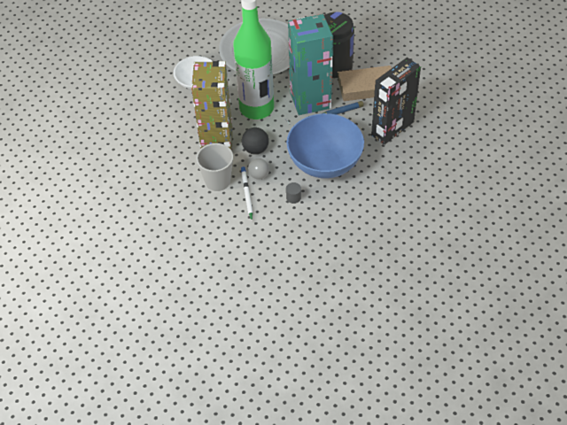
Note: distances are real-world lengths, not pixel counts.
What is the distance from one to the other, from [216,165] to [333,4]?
0.57m

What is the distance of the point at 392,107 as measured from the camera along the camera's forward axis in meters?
1.85

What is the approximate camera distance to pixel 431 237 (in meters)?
1.78

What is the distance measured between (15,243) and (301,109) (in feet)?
2.13

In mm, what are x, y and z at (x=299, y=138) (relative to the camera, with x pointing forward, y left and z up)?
(1903, -34, 153)

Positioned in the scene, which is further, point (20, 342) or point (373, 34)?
point (373, 34)

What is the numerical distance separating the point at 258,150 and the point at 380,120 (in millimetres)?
257

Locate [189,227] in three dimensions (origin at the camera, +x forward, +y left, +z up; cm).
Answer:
(180.9, 18.5, -3.0)

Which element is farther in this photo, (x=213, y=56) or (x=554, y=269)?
(x=213, y=56)

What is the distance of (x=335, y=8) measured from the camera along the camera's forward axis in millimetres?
2185

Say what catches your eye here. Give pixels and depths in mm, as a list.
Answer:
- bottle [253,65]: 1849 mm
- cup [215,166]: 1877 mm

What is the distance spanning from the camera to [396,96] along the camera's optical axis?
1.83 metres

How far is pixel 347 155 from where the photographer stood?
6.223 feet

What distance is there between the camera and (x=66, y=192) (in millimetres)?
1871

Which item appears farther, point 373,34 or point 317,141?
point 373,34

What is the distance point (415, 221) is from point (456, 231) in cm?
8.2

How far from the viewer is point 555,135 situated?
1.93 meters

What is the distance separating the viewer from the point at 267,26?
84.16 inches
